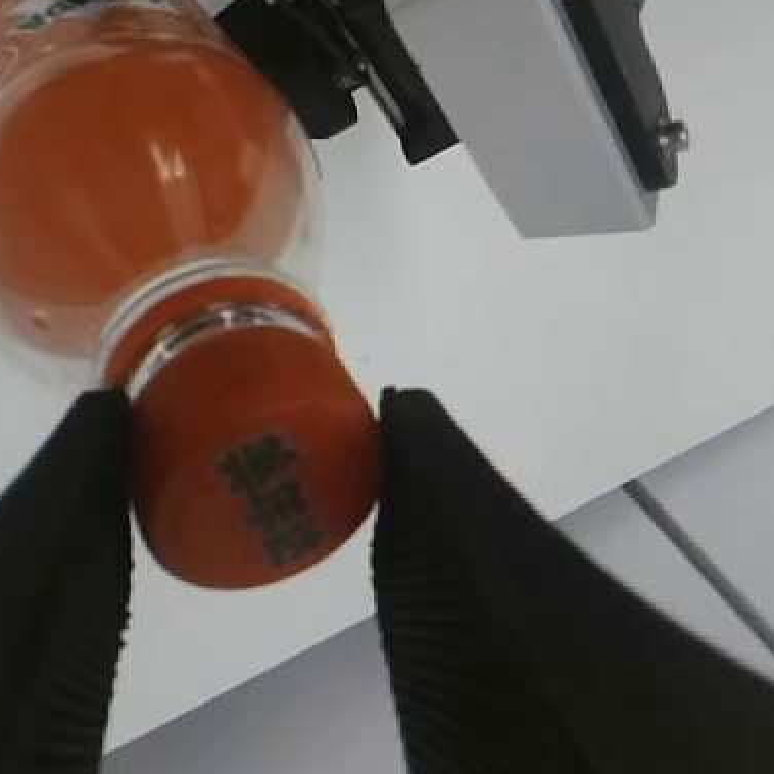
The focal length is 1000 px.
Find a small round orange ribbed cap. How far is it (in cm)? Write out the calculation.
Pixel: (256, 460)
Endpoints: (257, 327), (257, 585)
Apparent span = 585 - 327 = 258 px
Real span ~ 2.8 cm
Distance = focal length * real span / apparent span = 1000 * 2.8 / 258 = 10.9 cm
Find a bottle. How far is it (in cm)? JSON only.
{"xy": [125, 190], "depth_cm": 13.8}
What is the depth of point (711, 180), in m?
0.457
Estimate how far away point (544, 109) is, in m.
0.157
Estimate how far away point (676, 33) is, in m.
0.412
